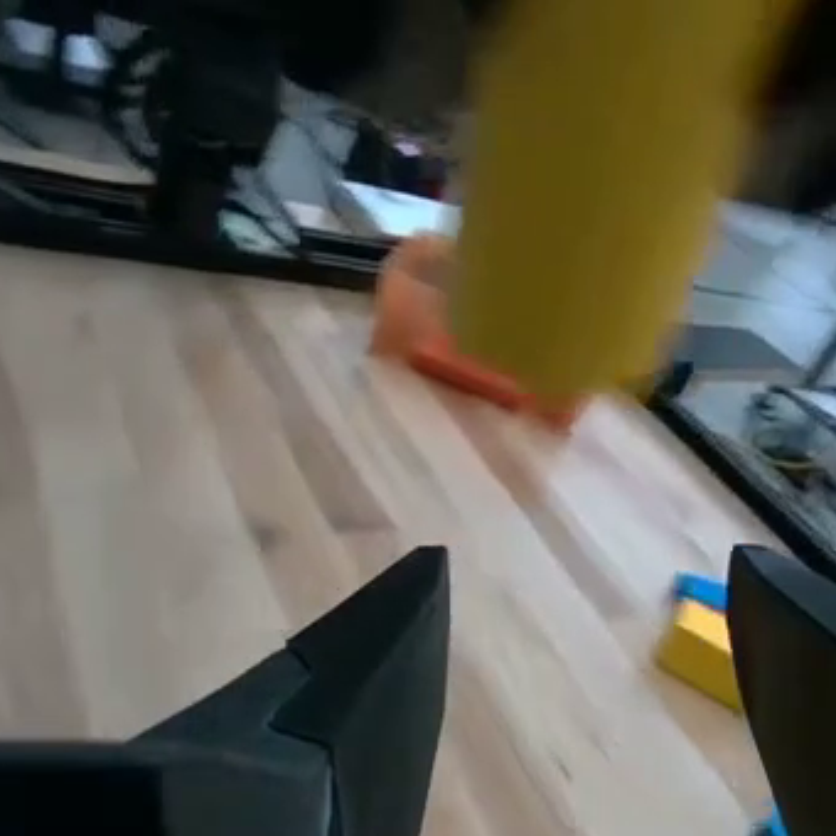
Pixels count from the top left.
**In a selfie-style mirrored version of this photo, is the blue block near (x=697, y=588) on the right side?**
no

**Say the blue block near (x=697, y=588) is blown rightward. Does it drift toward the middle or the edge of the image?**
the edge

